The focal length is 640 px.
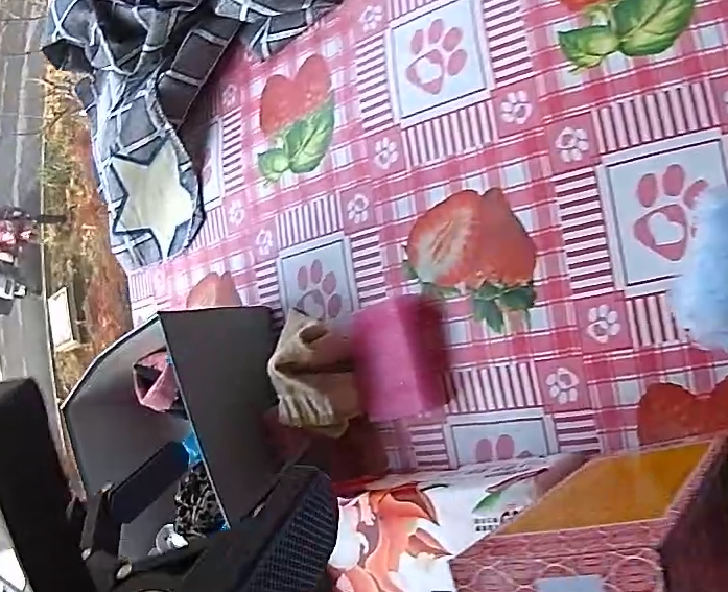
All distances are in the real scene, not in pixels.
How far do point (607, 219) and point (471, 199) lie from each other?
0.083 m

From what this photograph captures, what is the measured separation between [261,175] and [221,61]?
0.374 ft

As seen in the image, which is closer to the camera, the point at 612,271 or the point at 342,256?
the point at 612,271

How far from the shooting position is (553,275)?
0.331 m

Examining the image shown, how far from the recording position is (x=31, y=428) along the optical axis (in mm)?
170

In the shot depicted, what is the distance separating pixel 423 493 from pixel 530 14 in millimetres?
265

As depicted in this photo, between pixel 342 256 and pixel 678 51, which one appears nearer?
pixel 678 51

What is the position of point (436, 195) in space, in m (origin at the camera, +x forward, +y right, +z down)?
(0.380, 0.042, -0.060)

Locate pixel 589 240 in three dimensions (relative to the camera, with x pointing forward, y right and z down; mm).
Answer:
(317, 116, -29)

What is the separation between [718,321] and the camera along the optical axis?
0.230m

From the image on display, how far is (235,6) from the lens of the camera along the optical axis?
41.8cm

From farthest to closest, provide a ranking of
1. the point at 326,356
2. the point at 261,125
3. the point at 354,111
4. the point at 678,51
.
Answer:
the point at 261,125, the point at 354,111, the point at 326,356, the point at 678,51

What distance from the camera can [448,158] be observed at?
0.373 meters

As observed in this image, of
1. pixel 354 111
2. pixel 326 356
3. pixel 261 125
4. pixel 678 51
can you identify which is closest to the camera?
pixel 678 51

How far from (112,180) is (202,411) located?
10.79 inches

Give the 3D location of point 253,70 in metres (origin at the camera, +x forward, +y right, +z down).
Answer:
(0.483, -0.095, -0.173)

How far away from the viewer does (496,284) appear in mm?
354

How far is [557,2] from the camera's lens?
32.0cm

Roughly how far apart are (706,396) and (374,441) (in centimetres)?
20.0

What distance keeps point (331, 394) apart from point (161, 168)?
0.272 metres

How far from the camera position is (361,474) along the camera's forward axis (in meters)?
0.395

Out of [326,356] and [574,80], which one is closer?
[574,80]

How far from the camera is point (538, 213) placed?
33.6 cm
